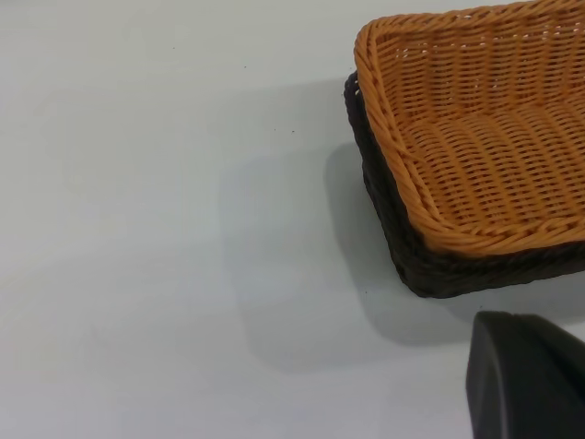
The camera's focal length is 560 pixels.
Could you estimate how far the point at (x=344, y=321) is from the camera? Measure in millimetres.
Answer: Its depth is about 443 millimetres.
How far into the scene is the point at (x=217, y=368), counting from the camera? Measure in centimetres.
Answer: 41.9 centimetres or so.
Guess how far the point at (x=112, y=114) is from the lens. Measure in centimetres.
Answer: It's about 55.6 centimetres away.
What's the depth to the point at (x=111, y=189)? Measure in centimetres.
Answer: Close to 50.7 centimetres.
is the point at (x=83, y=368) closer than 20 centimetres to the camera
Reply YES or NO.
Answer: NO.
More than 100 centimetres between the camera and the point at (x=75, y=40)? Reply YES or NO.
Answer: NO.
